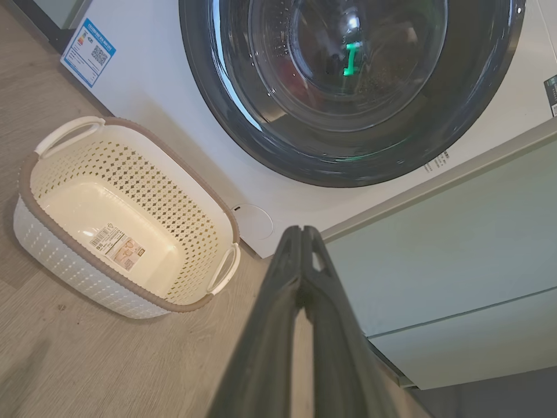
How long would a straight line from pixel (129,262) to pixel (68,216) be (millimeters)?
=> Roughly 122 millimeters
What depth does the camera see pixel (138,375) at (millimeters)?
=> Roughly 483 millimeters
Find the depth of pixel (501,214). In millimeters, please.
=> Roughly 539 millimeters
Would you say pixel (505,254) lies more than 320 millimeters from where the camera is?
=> Yep
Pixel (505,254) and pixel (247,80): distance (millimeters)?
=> Roughly 667 millimeters
